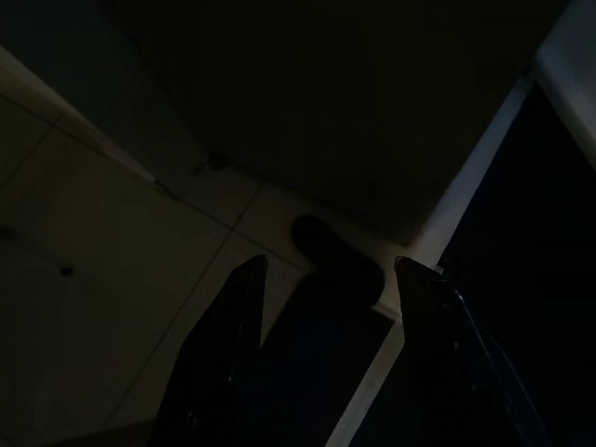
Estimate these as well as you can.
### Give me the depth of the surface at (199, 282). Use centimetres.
The surface at (199, 282) sits about 83.6 cm away.

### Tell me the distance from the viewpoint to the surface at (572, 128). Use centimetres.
I'd estimate 79.8 cm.

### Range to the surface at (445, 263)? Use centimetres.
Maybe 77.4 cm.

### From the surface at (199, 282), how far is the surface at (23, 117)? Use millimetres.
About 731 mm, straight-line.

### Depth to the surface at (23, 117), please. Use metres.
I'd say 1.058 m.

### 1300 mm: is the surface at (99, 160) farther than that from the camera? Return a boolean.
false

